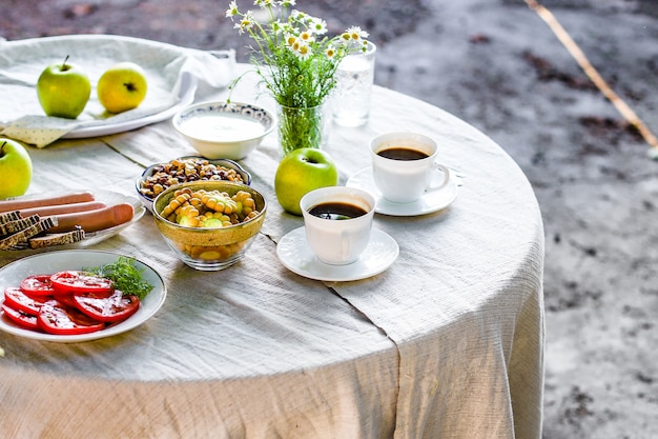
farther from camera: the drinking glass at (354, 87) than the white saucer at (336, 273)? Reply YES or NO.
YES.
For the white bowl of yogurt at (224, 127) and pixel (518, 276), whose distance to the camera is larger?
The white bowl of yogurt at (224, 127).
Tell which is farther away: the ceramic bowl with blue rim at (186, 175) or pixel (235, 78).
Pixel (235, 78).
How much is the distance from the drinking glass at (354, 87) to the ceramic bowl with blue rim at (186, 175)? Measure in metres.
0.37 meters.
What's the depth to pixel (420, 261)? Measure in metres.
1.58 meters.
